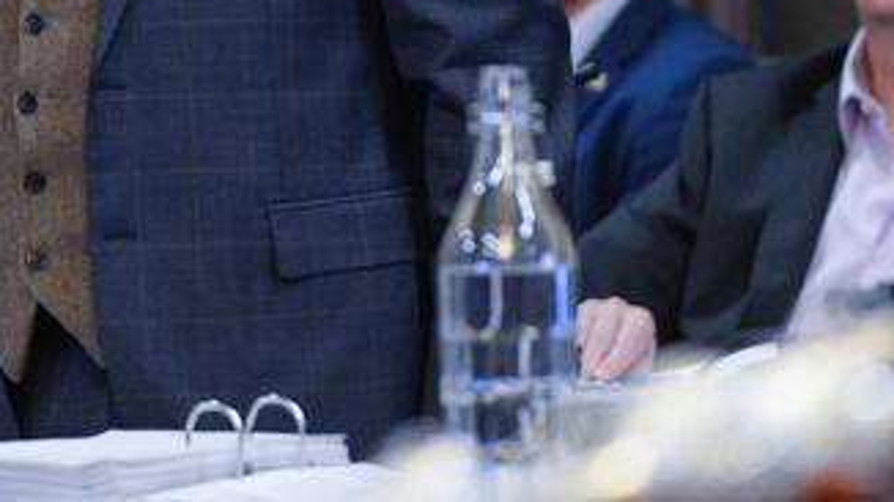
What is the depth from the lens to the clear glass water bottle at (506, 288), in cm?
428.4
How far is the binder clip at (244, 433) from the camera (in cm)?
454.2
